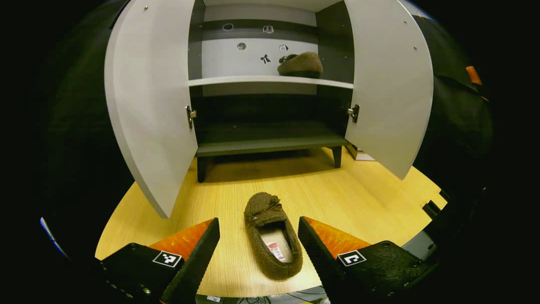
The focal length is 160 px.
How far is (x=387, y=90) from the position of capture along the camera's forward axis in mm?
259

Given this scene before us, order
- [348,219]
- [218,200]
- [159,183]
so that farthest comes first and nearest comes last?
[218,200] > [348,219] > [159,183]

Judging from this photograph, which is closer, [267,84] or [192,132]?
[192,132]

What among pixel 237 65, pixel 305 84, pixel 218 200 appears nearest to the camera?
pixel 218 200

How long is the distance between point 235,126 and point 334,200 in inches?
15.87

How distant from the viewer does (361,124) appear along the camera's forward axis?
37.5 cm

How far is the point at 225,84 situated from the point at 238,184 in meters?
0.405

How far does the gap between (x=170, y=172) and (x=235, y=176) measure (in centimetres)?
26.8

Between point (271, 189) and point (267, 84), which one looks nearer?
point (271, 189)

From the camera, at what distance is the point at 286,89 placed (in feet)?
1.952

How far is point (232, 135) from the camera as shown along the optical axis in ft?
1.502

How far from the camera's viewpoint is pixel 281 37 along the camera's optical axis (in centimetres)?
47.7

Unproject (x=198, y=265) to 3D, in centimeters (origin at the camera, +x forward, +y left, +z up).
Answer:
(7.5, 4.8, -8.8)

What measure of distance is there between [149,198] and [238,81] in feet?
0.942

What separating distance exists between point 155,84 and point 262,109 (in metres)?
0.478

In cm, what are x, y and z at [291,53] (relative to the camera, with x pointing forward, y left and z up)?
(52.4, -8.9, 44.2)

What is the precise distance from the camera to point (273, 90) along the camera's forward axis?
1.915 feet

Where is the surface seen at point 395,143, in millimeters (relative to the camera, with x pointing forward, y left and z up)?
(268, -271, 22)

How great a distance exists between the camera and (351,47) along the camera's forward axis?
333 mm

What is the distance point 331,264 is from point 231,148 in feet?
1.150

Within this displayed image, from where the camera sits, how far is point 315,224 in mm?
128

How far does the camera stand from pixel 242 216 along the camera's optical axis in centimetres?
32.8

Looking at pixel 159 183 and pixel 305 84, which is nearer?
pixel 159 183
